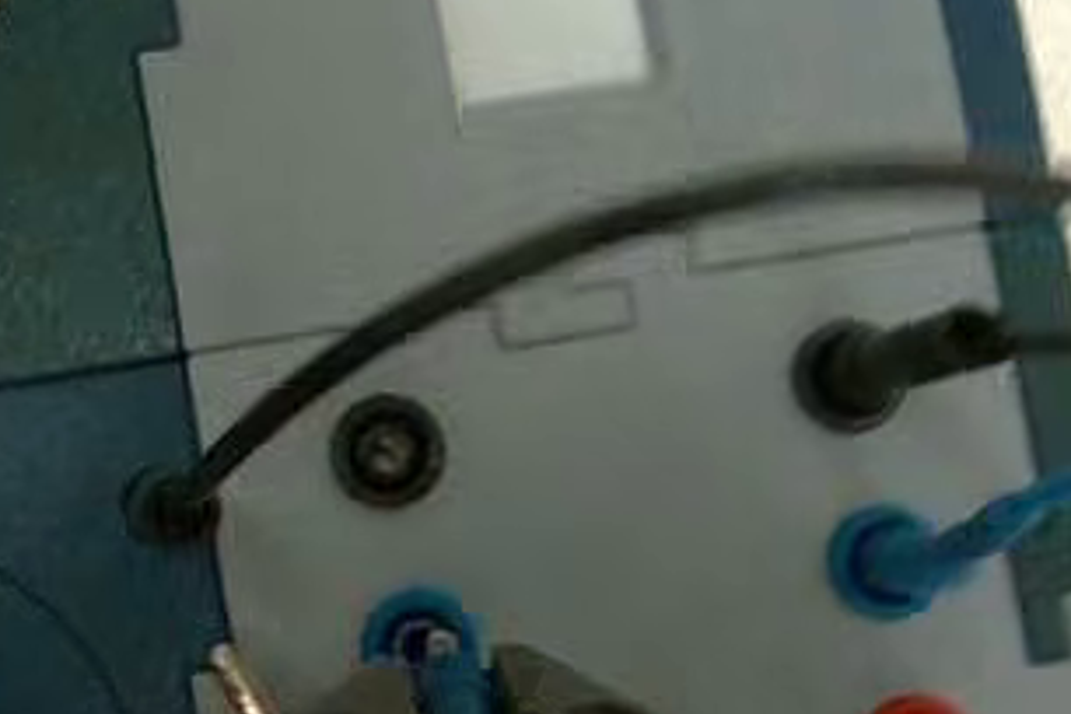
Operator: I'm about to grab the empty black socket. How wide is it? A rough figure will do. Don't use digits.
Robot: fourteen millimetres
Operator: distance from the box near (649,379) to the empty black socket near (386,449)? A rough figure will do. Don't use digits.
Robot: thirty-three millimetres
